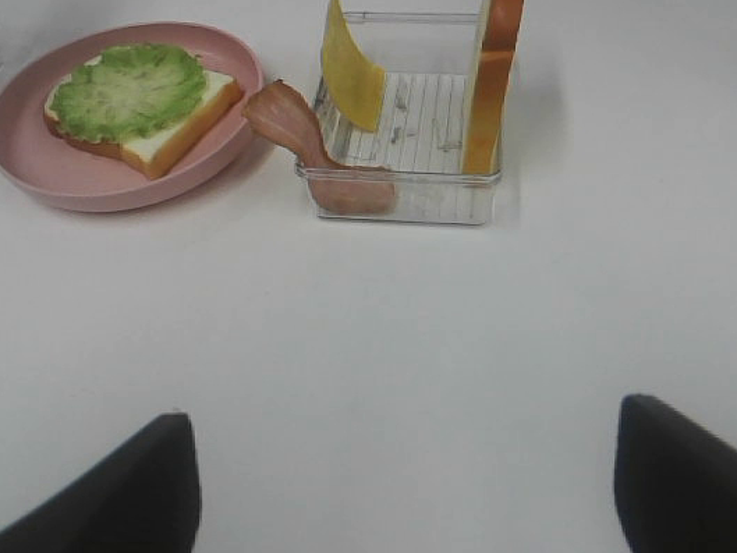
Depth of pixel (353, 169) from the viewer, in cm? Round it. Format: JSON
Answer:
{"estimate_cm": 45}
Tell me the distance from the viewpoint to pixel (66, 325). Use cm. Round it. Format: JSON
Answer:
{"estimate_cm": 44}
Between pixel (523, 474) and pixel (453, 422), how far is it, in cm? Round it. Format: JSON
Answer:
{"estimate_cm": 4}
What's the distance from my viewpoint to pixel (400, 339), in cm? Round it. Format: JSON
Answer:
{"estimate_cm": 41}
Give me the range from the camera to pixel (564, 255). Use cm. Round it. Format: JSON
Answer:
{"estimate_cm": 44}
Say the depth of pixel (523, 474). Use cm. Round it. Format: JSON
Answer:
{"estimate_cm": 36}
